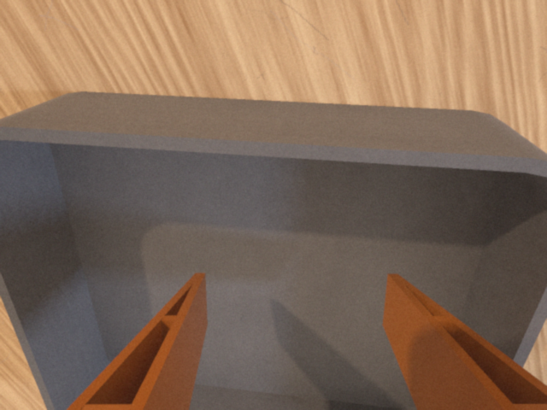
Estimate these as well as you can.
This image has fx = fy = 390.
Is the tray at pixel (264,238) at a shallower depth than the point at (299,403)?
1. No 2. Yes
2
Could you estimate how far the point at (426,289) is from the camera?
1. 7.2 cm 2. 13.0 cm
2
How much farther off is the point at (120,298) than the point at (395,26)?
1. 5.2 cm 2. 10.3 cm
1
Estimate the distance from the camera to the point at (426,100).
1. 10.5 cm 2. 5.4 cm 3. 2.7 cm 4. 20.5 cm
1
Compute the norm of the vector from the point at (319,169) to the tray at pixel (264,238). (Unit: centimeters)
3.0 cm
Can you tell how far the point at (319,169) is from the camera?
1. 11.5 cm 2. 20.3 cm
1
